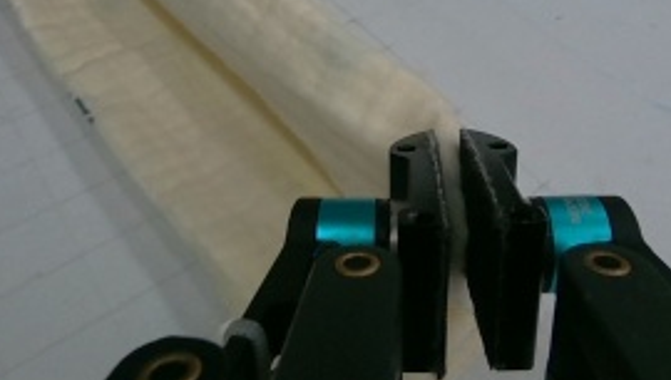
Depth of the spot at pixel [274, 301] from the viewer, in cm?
The depth is 7 centimetres.

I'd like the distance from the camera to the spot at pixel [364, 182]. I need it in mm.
Close to 140 millimetres.

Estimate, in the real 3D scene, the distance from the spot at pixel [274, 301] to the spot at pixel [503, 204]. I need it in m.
They're about 0.04 metres apart.

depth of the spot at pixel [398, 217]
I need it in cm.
Estimated at 8 centimetres.

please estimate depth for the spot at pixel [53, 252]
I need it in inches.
Its depth is about 6 inches.

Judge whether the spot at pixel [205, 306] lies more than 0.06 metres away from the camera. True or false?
true

